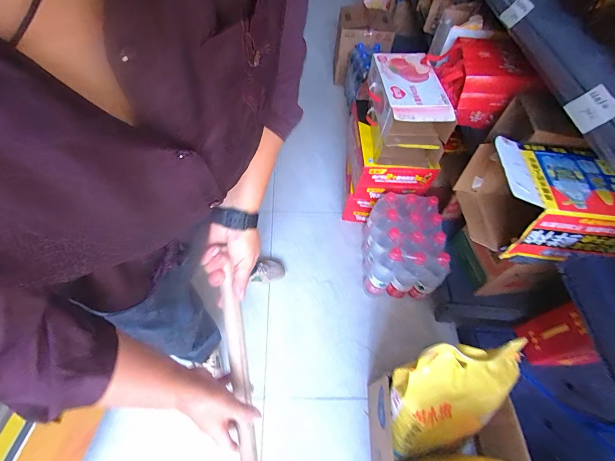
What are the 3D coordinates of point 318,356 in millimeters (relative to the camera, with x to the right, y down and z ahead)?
(39, 469, 1166)

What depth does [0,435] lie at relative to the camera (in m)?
0.598

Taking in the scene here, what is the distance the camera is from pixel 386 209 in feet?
4.102

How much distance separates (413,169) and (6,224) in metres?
1.221

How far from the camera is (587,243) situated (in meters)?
0.818

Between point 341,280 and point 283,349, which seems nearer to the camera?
point 283,349

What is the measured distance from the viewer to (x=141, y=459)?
97.7 centimetres

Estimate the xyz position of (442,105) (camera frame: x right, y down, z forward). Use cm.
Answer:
(44.7, -41.8, 103.8)

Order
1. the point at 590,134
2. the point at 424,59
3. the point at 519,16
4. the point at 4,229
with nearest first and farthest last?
the point at 4,229 → the point at 590,134 → the point at 519,16 → the point at 424,59

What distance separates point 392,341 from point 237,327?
1.024 meters

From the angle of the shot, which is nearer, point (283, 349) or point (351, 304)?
point (283, 349)

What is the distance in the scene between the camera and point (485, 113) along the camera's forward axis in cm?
114.4

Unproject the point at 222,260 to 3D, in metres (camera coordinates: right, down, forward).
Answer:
(-0.114, 0.039, 0.404)

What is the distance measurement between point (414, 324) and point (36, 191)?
4.332ft

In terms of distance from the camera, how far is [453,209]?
1.305 m

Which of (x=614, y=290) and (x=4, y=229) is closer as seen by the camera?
(x=4, y=229)

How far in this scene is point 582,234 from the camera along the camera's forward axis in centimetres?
79.1

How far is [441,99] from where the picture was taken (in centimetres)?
106.5

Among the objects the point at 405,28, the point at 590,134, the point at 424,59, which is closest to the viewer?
the point at 590,134

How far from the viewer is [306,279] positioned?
1324mm

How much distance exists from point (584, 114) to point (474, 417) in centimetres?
74.6

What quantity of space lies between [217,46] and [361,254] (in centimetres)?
127.8

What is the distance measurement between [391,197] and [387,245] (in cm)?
18.8
